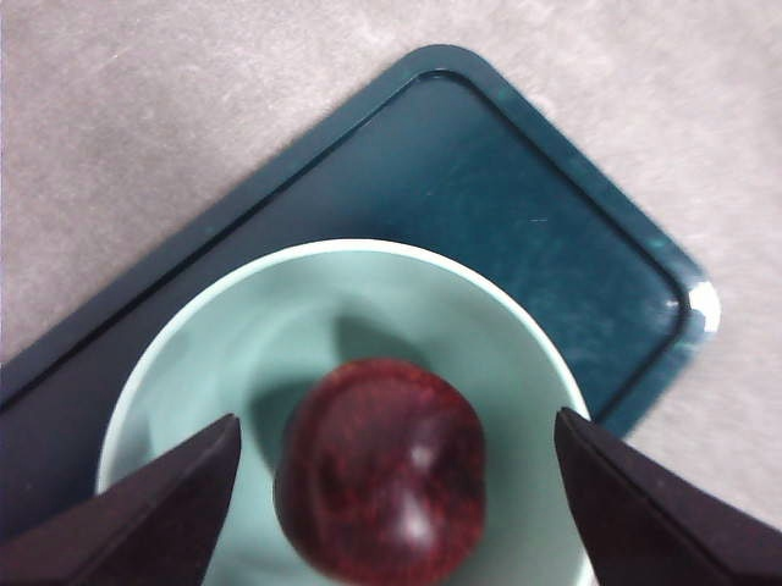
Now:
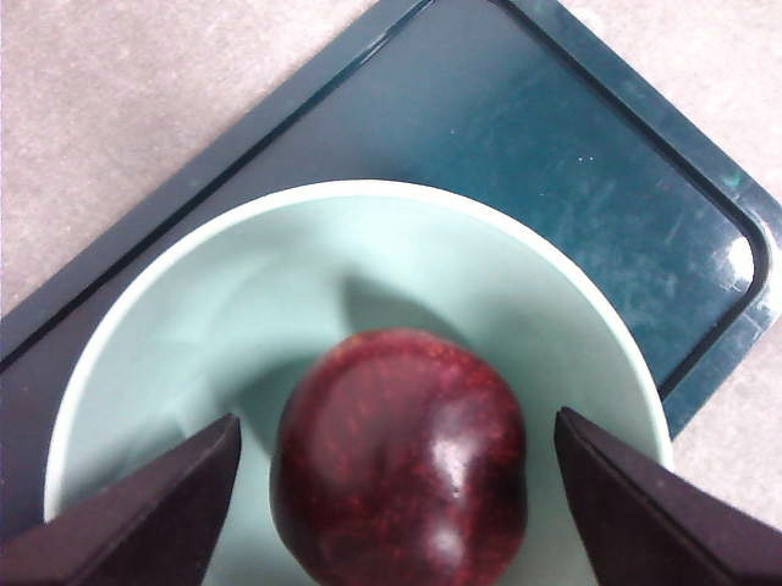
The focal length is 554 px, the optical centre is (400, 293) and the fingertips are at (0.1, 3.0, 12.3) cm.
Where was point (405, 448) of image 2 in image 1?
[390, 453]
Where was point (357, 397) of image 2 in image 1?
[352, 412]
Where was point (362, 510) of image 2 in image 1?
[354, 502]
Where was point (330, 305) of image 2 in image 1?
[326, 338]
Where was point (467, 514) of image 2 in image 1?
[438, 507]
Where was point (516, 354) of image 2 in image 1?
[479, 382]
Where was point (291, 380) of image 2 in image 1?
[292, 398]
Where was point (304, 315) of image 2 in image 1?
[305, 346]
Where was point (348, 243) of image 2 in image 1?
[344, 288]
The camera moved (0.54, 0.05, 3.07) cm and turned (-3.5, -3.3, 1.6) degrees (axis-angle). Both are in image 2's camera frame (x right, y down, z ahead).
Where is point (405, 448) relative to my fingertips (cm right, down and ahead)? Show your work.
In image 1: (390, 453)
Lens distortion: small
Without the rotation = (390, 453) rotated by (3.5, 3.3, -1.6) degrees = (426, 417)
Shift in y = 417 - 448 = -31 px
Pixels from centre = 417 - 293 = 124 px
Depth = (focal length * move down - pixels from centre * move ahead) / shift = (554 * 0.05 - 124 * 3.07) / (-31) = (27.7 - 380.68) / (-31) = -352.98 / (-31) = 11.4 cm
Right of the camera = (x - centre x) * depth / focal length = (405 - 400) * 11.4 / 554 = 0.1 cm
Down from the camera = (y - centre y) * depth / focal length = (448 - 293) * 11.4 / 554 = 3.2 cm
From the fingertips = (right, down, depth) - fingertips = (0.1, 3.2, 11.4) - (0.1, 3.0, 12.3) = (0.0, 0.2, -0.9) cm
Is that point where the fingertips would close? yes
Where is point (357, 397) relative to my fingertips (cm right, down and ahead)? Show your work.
In image 1: (352, 412)
Lens distortion: small
Without the rotation = (352, 412) rotated by (3.5, 3.3, -1.6) degrees = (387, 378)
Shift in x = 387 - 357 = 30 px
Pixels from centre = 387 - 400 = -13 px
Depth = (focal length * move right - pixels from centre * move ahead) / shift = (554 * 0.54 - (-13) * 3.07) / 30 = (299.16 - (-39.91)) / 30 = 339.07 / 30 = 11.3 cm
Right of the camera = (x - centre x) * depth / focal length = (357 - 400) * 11.3 / 554 = -0.9 cm
Down from the camera = (y - centre y) * depth / focal length = (397 - 293) * 11.3 / 554 = 2.1 cm
From the fingertips = (right, down, depth) - fingertips = (-0.9, 2.1, 11.3) - (0.1, 3.0, 12.3) = (-1.0, -0.9, -1.0) cm
Is that point where the fingertips would close? maybe
